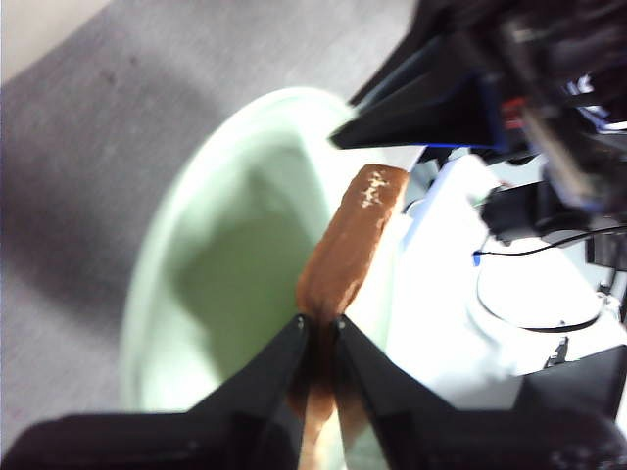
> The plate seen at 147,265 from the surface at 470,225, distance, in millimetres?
Best guess: 418 mm.
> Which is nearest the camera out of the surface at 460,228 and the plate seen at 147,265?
The plate seen at 147,265, I think.
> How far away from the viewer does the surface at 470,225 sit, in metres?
That's 0.517 m.
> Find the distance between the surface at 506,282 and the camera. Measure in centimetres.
That's 52.9 cm.
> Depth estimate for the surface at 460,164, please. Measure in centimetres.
Somewhere near 52.7 cm.
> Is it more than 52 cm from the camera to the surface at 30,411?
no
